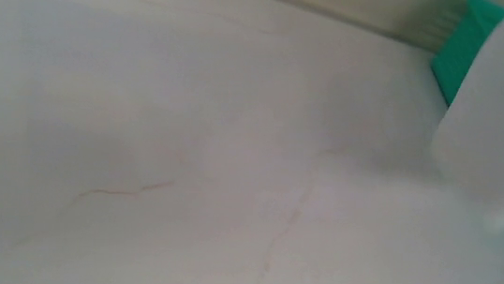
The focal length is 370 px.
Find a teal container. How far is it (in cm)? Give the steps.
Pixel: (451, 66)
Edges: (439, 83), (490, 2)
Apparent size = √((490 - 439)² + (83 - 2)²) = 96 px
True size ≈ 14.2 cm
Distance from the camera = focal length · true size / apparent size = 370 · 14.2 / 96 = 54.7 cm
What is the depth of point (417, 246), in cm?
40.7
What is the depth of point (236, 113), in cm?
37.2
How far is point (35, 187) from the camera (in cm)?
25.7
